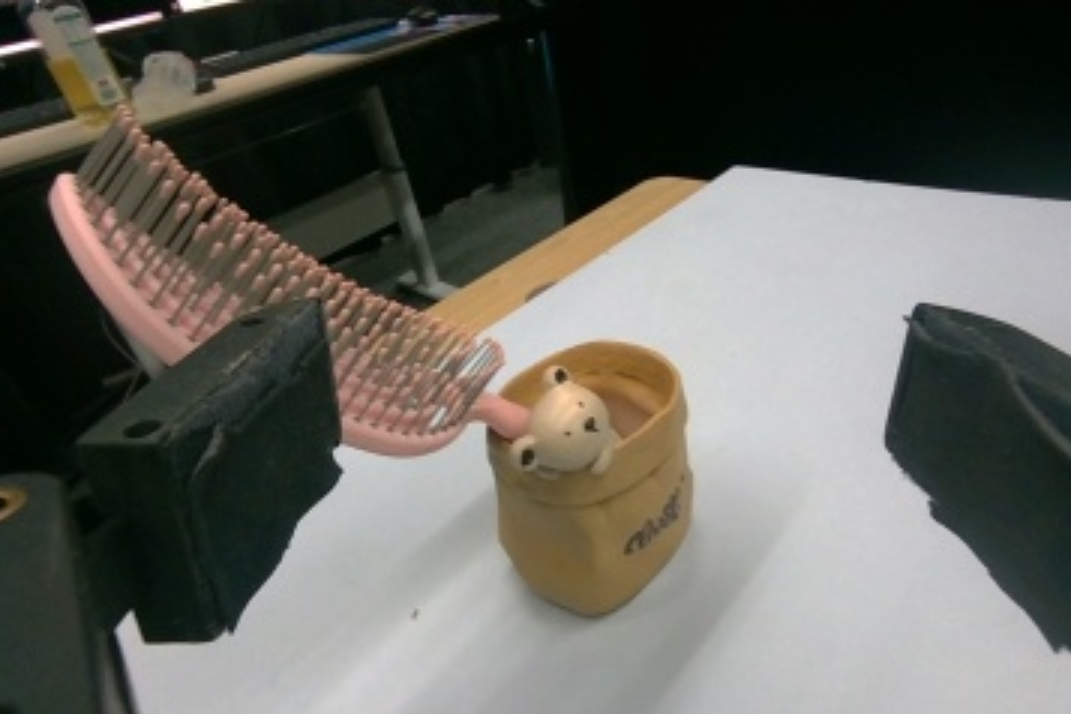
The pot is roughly 76 millimeters across.
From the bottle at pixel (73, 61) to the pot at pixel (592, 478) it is 1167 millimeters.
